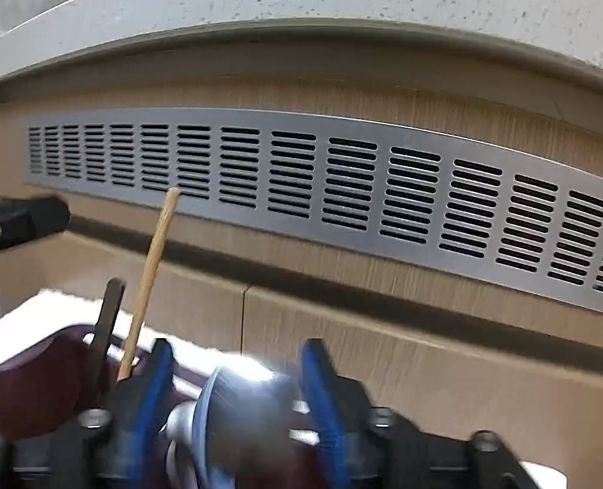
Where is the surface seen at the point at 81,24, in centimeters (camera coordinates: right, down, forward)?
(-16.8, -18.3, 21.7)

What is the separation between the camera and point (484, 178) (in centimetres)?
18.9

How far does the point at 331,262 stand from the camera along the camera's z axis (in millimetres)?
239

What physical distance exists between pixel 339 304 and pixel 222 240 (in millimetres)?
96

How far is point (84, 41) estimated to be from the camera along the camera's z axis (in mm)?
222

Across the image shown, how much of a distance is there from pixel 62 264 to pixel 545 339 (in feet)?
1.549

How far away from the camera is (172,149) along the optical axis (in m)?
0.253

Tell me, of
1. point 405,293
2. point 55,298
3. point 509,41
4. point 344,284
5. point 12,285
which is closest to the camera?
point 509,41

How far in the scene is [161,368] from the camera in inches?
3.93

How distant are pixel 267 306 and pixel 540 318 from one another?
0.197m

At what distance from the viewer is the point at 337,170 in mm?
218

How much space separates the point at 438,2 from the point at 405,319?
0.648 feet

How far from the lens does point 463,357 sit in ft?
0.742

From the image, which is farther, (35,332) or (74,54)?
(35,332)

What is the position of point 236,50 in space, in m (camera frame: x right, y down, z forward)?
(-0.038, -0.128, 0.214)

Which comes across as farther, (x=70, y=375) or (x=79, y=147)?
(x=79, y=147)

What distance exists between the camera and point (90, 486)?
0.163 ft

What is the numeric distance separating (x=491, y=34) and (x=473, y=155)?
0.069m

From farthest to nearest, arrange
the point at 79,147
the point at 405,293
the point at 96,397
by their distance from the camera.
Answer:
the point at 79,147
the point at 405,293
the point at 96,397

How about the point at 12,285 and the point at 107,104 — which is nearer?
the point at 107,104

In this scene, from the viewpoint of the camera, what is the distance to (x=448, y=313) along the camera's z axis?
0.764ft

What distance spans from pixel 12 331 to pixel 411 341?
0.387 metres

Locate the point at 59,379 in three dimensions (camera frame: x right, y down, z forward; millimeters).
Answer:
(-138, 80, 168)
